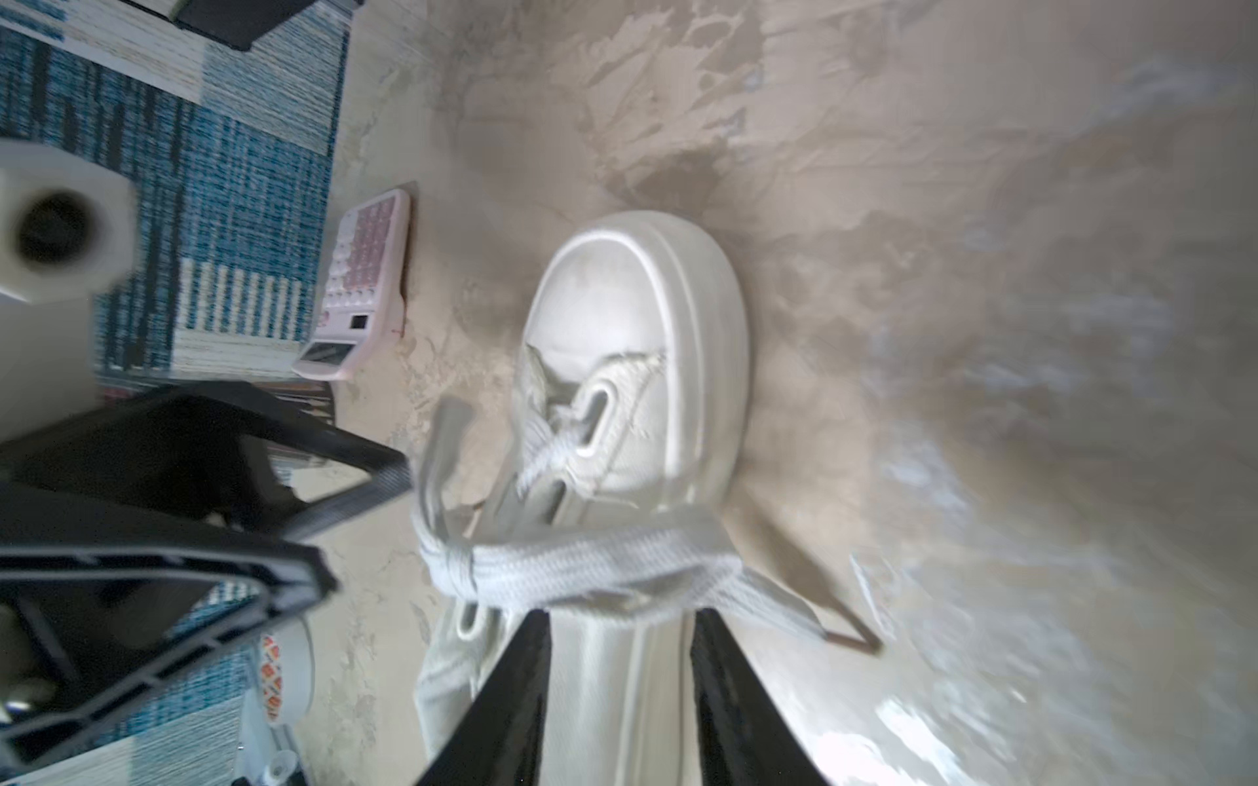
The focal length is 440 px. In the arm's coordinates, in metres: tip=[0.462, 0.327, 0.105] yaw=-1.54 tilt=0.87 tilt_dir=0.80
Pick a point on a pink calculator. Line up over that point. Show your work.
Pink calculator: pixel (361, 285)
Where the gripper would land: (711, 589)
Error right in the image ~ -0.306 m
Error up in the image ~ 0.155 m
Image right, in the arm's axes = (cos(yaw), sin(yaw)) = (cos(-1.54), sin(-1.54)) = (0.031, -1.000)
Image up, in the arm's axes = (-sin(yaw), cos(yaw)) = (1.000, 0.031)
Move = error right * image right + error up * image up = -0.306 * (0.031, -1.000) + 0.155 * (1.000, 0.031) = (0.146, 0.311) m
Goal = tip + move = (0.462, 0.327) + (0.146, 0.311) = (0.608, 0.638) m
Length of the move = sqrt(0.146**2 + 0.311**2) = 0.344 m
Already lined up (within 0.02 m)? 0.344 >= 0.02, so no
